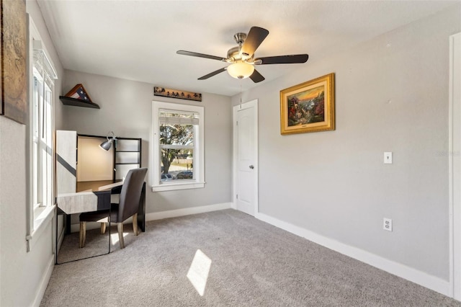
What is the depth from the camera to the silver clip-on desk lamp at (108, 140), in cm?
320.8
